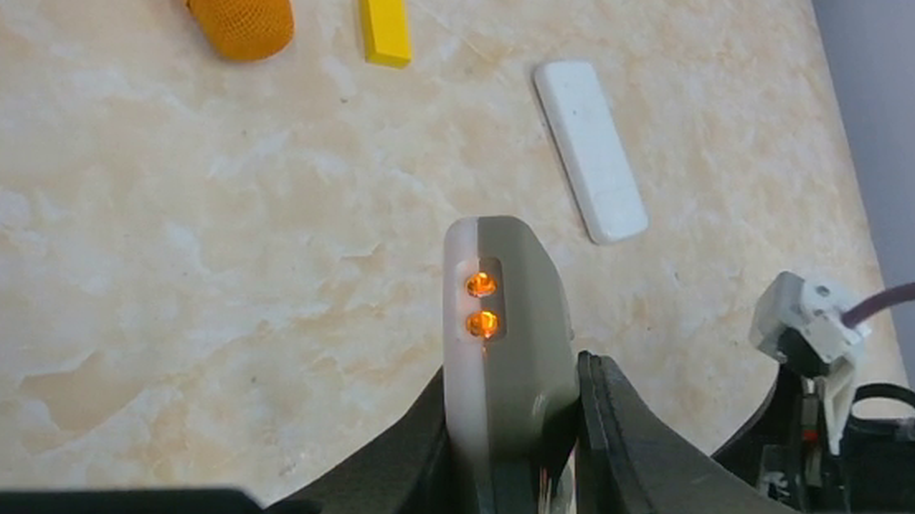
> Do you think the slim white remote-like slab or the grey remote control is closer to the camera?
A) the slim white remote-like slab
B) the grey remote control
B
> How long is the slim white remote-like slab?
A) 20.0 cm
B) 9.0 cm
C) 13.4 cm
C
